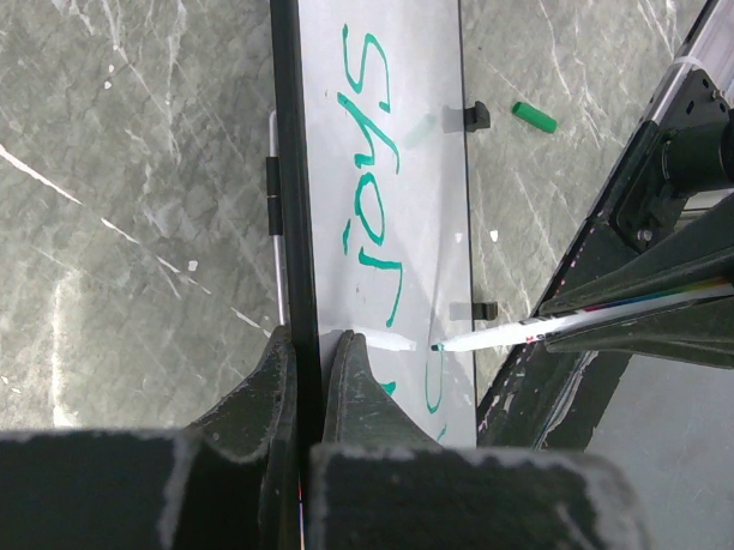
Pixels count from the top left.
Along the viewing direction, how far away is the point at column 180, row 100? I need it in metres. Leave out the unit.
0.328

Checking: how far is the point at column 361, row 221 from my camera right now? I need it in metres. Leave out the unit.
0.160

Estimate how far the point at column 180, row 100 lies from the point at column 555, row 165 in the physical scene. I need it in metres. Leave out the unit.
0.319

Which one's further back, the point at column 726, row 248 or the point at column 208, row 258?
point at column 208, row 258

